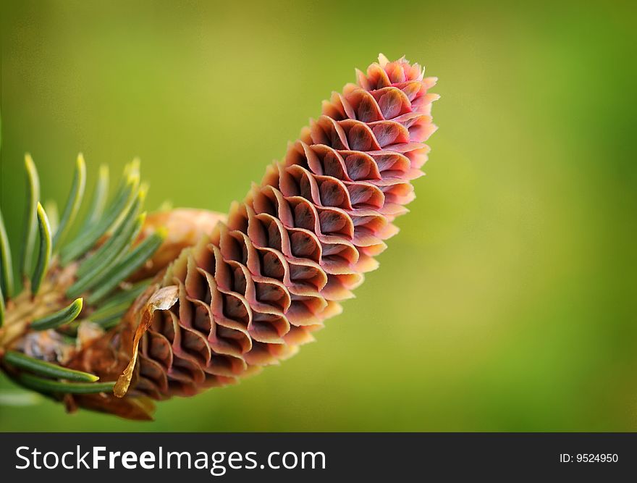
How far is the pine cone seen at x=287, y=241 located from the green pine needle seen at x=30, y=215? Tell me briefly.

They're about 3.4 cm apart.

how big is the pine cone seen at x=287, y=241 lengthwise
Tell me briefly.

Maybe 4.7 cm.

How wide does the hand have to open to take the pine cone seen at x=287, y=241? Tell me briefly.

Best guess: 1.4 cm.

